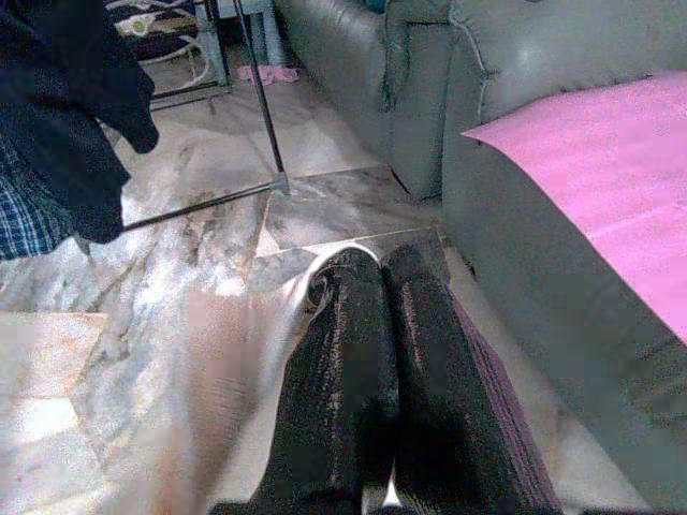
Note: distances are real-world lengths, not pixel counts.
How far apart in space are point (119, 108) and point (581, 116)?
27.39 inches

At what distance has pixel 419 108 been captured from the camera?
951mm

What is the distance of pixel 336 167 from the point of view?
1.275 meters

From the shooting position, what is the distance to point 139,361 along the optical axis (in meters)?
0.882

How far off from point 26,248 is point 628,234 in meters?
0.732

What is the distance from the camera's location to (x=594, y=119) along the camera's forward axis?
2.067 feet

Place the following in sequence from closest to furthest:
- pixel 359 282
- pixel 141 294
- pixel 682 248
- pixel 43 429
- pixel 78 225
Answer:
pixel 359 282, pixel 682 248, pixel 78 225, pixel 43 429, pixel 141 294

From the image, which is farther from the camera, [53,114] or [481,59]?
[481,59]

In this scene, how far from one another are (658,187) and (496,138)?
0.693 ft

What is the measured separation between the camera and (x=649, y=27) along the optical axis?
68.9 cm

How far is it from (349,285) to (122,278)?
3.584ft

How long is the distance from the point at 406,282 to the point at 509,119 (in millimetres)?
670

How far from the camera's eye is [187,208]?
3.860 ft

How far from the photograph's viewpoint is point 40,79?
1.735 feet

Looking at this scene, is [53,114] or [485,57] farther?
[485,57]

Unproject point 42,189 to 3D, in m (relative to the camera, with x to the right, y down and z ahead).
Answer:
(-0.374, -0.081, 0.540)

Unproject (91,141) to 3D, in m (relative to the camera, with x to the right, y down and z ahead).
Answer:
(-0.350, -0.158, 0.605)

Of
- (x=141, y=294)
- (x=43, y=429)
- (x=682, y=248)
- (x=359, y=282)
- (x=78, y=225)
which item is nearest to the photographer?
(x=359, y=282)

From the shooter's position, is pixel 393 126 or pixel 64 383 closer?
pixel 64 383

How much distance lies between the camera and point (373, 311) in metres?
0.068

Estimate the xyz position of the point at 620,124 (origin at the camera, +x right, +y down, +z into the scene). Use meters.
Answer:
(0.397, -0.185, 0.619)

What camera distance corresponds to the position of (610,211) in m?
0.518

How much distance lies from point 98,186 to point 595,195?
2.171 ft
